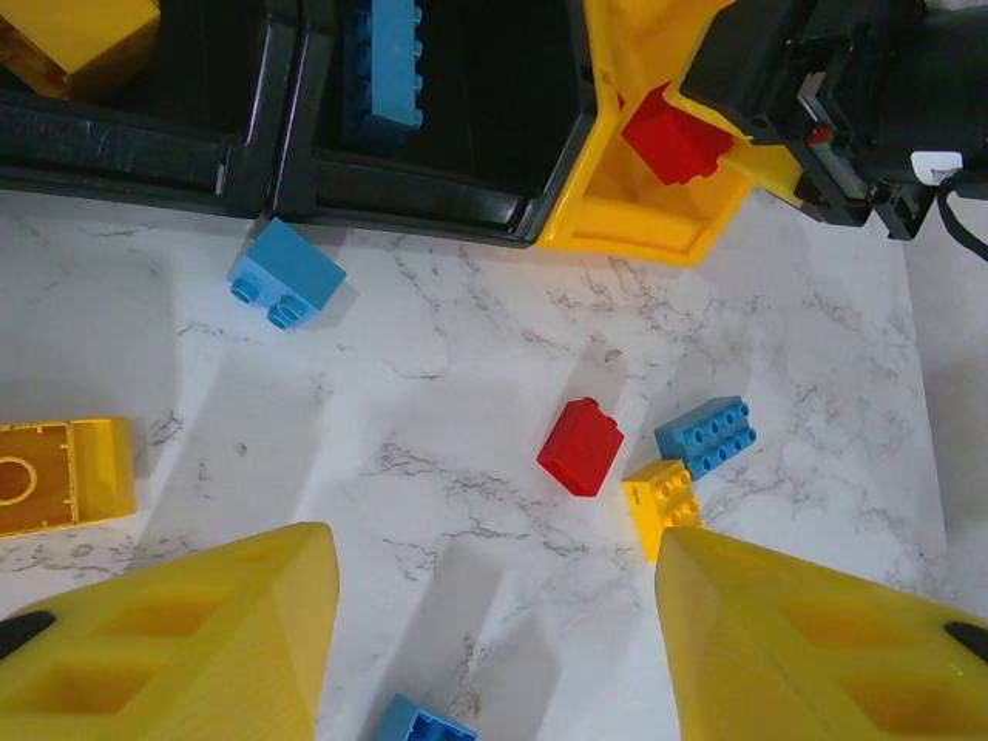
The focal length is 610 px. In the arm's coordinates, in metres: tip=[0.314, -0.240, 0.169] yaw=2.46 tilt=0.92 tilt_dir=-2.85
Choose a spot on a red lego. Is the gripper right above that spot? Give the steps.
Red lego: at (581, 446)
Going straight down, the gripper lands at: (247, 515)
Gap right in the image: about 0.150 m
Gap up in the image: about 0.031 m
Image right, in the arm's axes = (cos(yaw), sin(yaw)) = (cos(2.46), sin(2.46)) = (-0.777, 0.630)
Image up, in the arm's axes = (-sin(yaw), cos(yaw)) = (-0.630, -0.777)
Move = gap right * image right + gap up * image up = 0.150 * (-0.777, 0.630) + 0.031 * (-0.630, -0.777) = (-0.136, 0.070) m
New position = tip + move = (0.314, -0.240) + (-0.136, 0.070) = (0.178, -0.170) m
Distance to move = sqrt((-0.136)^2 + 0.070^2) = 0.153 m
Lined up (within 0.02 m)? 0.153 >= 0.02, so no
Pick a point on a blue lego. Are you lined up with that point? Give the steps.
Blue lego: at (383, 62)
Going straight down, the gripper lands at: (247, 515)
Gap right in the image: about 0.028 m
Gap up in the image: about 0.177 m
Image right, in the arm's axes = (cos(yaw), sin(yaw)) = (cos(2.46), sin(2.46)) = (-0.777, 0.630)
Image up, in the arm's axes = (-sin(yaw), cos(yaw)) = (-0.630, -0.777)
Move = gap right * image right + gap up * image up = 0.028 * (-0.777, 0.630) + 0.177 * (-0.630, -0.777) = (-0.133, -0.120) m
New position = tip + move = (0.314, -0.240) + (-0.133, -0.120) = (0.181, -0.360) m
Distance to move = sqrt((-0.133)^2 + (-0.120)^2) = 0.179 m
Lined up (within 0.02 m)? 0.179 >= 0.02, so no
